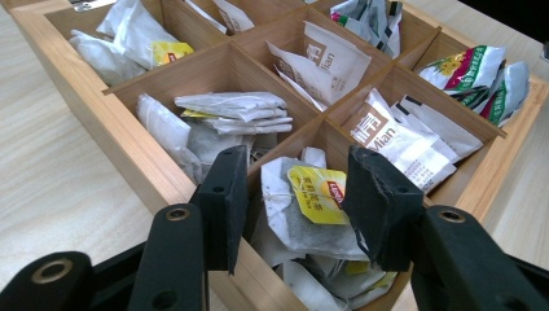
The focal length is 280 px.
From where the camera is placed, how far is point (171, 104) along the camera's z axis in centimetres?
15.1

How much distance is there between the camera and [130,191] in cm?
17.6

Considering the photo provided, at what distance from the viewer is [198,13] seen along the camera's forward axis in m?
0.165

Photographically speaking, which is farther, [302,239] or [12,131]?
[12,131]

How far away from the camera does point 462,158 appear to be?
0.553 feet

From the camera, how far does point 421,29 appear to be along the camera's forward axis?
8.20 inches

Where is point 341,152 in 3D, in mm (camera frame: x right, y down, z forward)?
(32, -2, 137)

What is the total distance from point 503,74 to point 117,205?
0.256 metres

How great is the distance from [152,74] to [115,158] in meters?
0.054

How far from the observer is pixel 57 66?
0.416 ft

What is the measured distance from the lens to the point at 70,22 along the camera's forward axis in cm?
15.3

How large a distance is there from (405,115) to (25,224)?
23.0cm

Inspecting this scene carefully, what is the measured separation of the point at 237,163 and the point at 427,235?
0.055 m

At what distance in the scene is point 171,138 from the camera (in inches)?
4.61

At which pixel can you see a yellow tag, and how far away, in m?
[317, 195], 0.110 m

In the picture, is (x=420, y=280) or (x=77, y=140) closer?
(x=420, y=280)

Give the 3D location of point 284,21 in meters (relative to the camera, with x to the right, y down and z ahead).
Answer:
(0.006, -0.086, 0.179)

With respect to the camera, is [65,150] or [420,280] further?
[65,150]
